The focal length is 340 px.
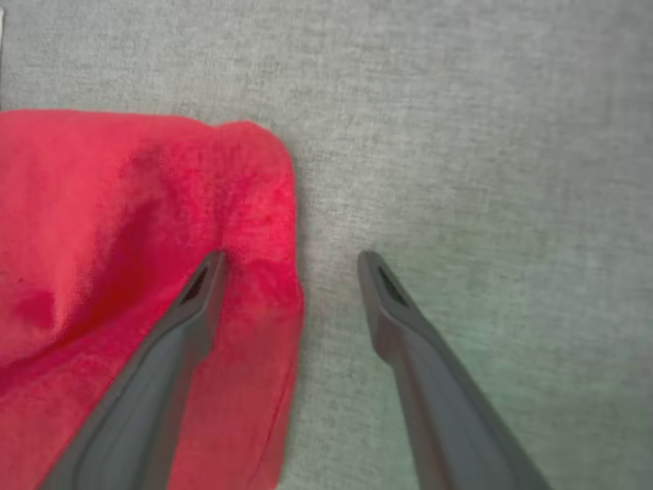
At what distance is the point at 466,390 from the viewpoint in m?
0.066

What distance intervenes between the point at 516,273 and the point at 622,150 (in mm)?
47

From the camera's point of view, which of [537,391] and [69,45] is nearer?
[537,391]

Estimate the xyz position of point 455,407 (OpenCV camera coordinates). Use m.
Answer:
(0.024, 0.030, 0.064)

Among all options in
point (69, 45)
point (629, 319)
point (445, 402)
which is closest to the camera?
point (445, 402)

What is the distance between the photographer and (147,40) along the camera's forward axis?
4.68 inches

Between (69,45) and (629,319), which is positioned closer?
(629,319)

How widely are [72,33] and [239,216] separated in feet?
0.374

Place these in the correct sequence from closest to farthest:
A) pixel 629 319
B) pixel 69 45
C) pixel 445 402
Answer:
pixel 445 402
pixel 629 319
pixel 69 45

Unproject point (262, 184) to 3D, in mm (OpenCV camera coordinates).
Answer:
(-20, -19, 102)

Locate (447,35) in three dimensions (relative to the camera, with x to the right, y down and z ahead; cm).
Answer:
(3.8, -6.7, 10.8)

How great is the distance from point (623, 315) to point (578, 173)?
0.138 feet

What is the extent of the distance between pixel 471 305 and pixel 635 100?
3.03 inches

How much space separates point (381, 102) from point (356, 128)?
0.038 ft

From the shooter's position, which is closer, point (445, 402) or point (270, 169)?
point (445, 402)

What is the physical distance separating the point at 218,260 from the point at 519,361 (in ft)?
0.305

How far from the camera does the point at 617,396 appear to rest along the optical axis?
0.330 feet

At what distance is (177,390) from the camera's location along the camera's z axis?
67 mm

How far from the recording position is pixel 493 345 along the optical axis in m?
0.103

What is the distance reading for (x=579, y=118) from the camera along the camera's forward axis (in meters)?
0.103

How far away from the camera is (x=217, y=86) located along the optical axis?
114mm

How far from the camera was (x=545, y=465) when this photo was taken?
10.3 cm

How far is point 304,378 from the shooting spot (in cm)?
10.8
